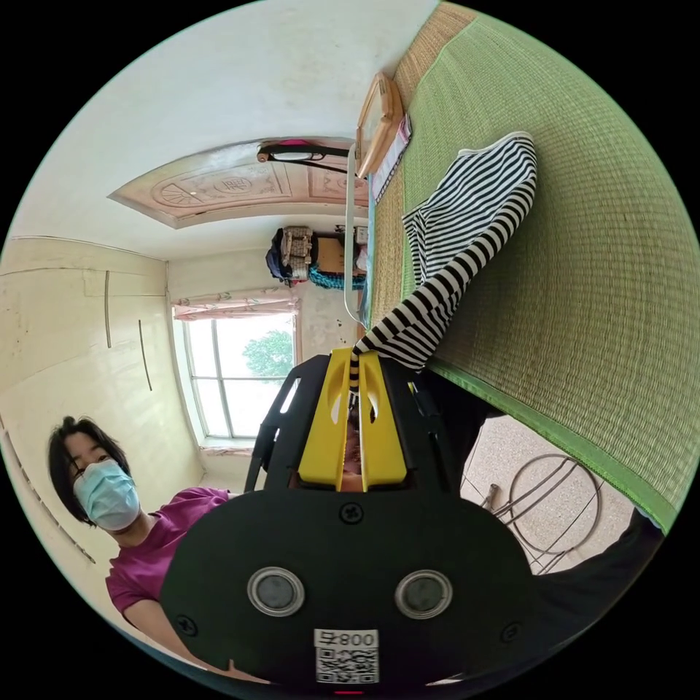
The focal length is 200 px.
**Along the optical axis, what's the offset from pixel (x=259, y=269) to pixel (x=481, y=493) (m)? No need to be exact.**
-2.0 metres.

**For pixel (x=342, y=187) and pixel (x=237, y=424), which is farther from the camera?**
Pixel (x=237, y=424).

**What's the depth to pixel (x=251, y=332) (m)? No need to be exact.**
3.2 metres.

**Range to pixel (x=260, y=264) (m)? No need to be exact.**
2.8 metres.

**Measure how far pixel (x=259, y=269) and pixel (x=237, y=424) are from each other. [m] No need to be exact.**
3.1 metres.

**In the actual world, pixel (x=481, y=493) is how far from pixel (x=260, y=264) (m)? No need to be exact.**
3.6 metres.

